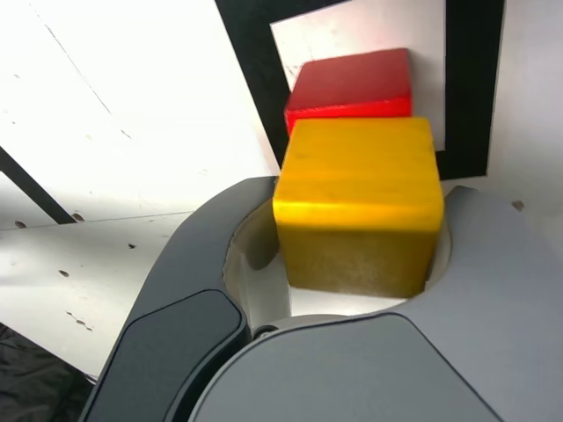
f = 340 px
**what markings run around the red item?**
thick black straight lines

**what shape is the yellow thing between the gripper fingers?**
a cube

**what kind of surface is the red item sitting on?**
a scuffed white flat surface

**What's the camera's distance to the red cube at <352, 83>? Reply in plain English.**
About 4.6 inches.

